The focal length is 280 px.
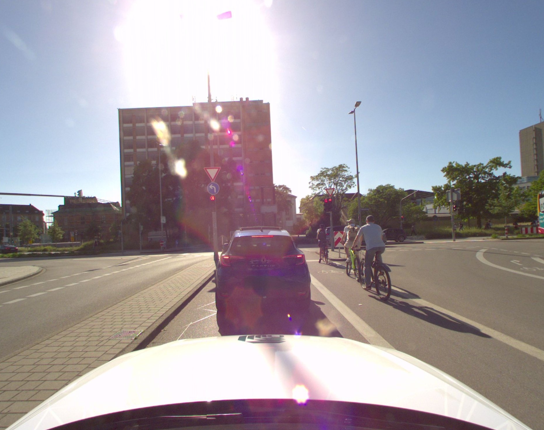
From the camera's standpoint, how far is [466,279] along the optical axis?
26.9ft

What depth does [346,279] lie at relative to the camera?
8459 millimetres

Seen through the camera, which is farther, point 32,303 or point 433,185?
point 433,185

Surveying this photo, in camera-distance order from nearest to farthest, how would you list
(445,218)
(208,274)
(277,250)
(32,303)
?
(277,250) < (32,303) < (208,274) < (445,218)

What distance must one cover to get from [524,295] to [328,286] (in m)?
4.14

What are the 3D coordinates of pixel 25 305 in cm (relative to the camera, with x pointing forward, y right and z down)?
(621, -580, 209)

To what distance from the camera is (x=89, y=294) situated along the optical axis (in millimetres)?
7065

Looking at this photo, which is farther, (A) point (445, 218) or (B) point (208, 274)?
(A) point (445, 218)

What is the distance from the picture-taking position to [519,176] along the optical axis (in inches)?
1750

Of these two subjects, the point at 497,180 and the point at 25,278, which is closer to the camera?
the point at 25,278

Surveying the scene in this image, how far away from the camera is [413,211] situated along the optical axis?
4548 cm

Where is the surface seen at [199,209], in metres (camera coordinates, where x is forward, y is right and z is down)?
(52.61, -13.87, -0.93)

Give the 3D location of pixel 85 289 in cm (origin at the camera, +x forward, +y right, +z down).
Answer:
(780, -543, 214)

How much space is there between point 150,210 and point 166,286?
2044 inches

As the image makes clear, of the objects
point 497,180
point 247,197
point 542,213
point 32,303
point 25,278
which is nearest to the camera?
point 32,303

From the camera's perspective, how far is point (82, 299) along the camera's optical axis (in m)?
6.49

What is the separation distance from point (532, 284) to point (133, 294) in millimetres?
9823

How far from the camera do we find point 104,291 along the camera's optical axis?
7.31m

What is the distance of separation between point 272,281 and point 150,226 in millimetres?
46324

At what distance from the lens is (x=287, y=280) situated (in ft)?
16.2

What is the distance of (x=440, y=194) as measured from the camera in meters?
49.2

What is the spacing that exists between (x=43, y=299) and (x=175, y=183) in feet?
146

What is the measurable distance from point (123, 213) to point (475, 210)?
3135 inches
